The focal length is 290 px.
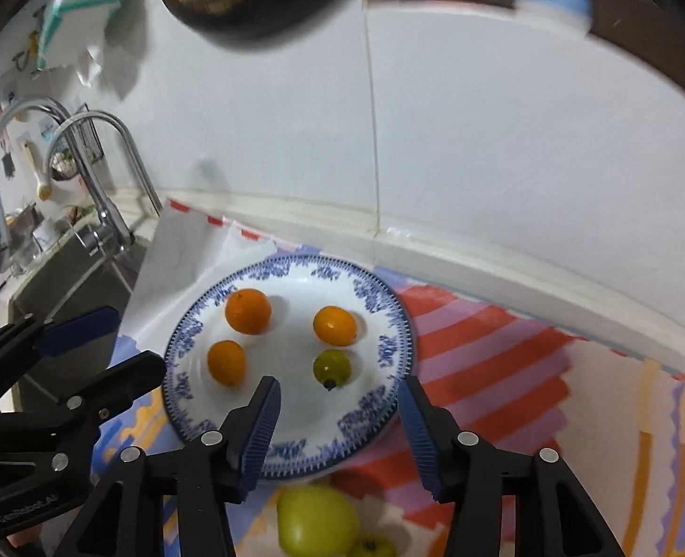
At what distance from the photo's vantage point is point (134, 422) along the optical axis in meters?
0.188

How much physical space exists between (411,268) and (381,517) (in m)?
0.208

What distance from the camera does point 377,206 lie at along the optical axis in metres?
0.261

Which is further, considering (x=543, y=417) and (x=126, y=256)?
(x=126, y=256)

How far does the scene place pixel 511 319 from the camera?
224mm

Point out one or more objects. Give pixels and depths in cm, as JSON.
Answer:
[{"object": "pear", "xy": [316, 522], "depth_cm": 10.5}, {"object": "plate", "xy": [382, 305], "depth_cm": 24.7}]

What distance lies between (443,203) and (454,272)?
6.2 centimetres

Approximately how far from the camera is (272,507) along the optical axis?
0.465ft

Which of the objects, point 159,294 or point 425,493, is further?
point 159,294

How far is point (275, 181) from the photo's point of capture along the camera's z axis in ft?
0.982

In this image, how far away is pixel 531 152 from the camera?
0.156 meters

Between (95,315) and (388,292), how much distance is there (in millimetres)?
226

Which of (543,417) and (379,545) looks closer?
(379,545)

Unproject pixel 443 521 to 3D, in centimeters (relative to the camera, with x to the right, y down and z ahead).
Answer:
(6.4, 14.9, 12.6)

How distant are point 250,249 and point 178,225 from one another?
0.092m

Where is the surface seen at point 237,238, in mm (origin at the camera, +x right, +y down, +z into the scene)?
(-126, -50, 333)

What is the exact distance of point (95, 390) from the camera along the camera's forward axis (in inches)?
2.81

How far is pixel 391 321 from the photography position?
9.20 inches
